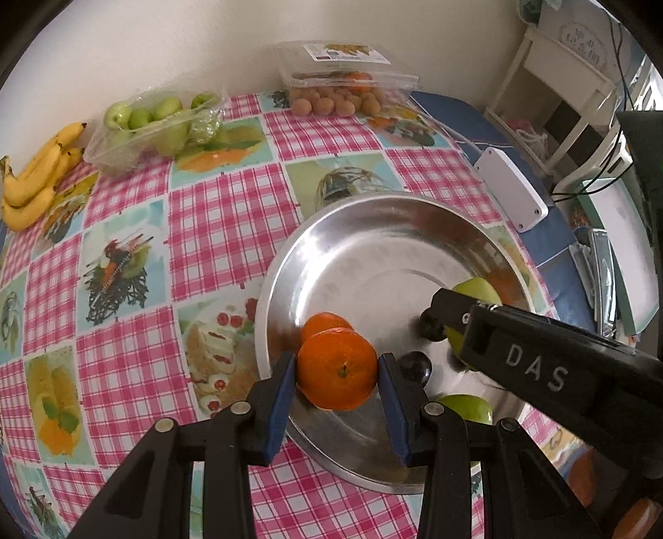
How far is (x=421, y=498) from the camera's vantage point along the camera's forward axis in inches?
5.15

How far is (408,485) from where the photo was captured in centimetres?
11.3

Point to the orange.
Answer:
(336, 373)

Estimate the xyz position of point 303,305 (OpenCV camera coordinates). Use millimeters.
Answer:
(-20, 26, 186)

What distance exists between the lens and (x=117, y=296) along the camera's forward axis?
6.75 inches

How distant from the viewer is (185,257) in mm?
196

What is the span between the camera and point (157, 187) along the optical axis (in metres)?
0.223

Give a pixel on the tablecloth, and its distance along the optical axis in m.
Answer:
(227,212), 0.219 m

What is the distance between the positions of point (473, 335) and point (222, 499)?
8.0 centimetres

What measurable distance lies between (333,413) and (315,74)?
1.064 feet

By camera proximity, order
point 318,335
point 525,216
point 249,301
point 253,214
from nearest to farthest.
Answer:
1. point 318,335
2. point 249,301
3. point 253,214
4. point 525,216

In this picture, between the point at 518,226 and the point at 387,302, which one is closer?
the point at 387,302

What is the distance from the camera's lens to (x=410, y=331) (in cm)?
19.3

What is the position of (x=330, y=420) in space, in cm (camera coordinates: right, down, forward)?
(-0.1, 10.0, 15.2)

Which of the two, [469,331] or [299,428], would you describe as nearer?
[469,331]

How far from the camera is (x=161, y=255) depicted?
19.3 cm

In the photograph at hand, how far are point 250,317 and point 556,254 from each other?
15.34 inches

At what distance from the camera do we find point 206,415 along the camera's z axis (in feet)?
0.480

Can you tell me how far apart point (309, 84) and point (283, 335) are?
25.9 cm
